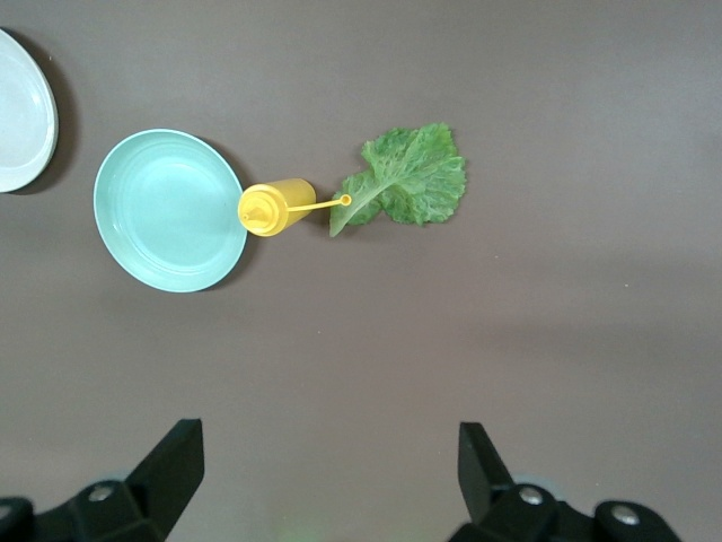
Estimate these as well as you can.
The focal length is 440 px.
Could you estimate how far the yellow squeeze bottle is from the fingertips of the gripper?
26.0 centimetres
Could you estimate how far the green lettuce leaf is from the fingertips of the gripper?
37.4 centimetres
